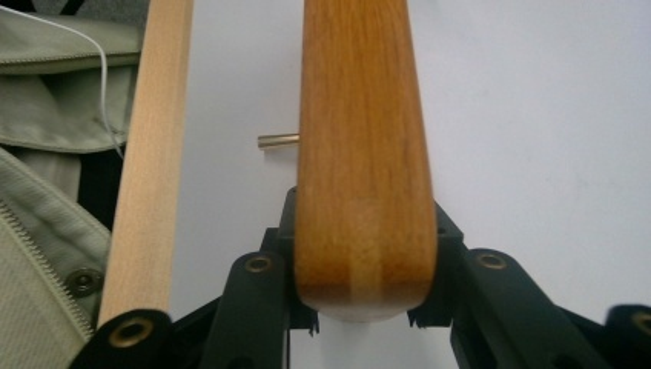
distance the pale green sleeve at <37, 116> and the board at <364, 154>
around 21.3 cm
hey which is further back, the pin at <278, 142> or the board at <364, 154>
the pin
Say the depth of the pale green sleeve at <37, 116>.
around 19.1 cm
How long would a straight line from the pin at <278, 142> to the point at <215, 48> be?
around 7.6 cm
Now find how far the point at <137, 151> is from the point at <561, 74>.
around 29.4 cm
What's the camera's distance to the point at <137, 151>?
around 18.8 cm
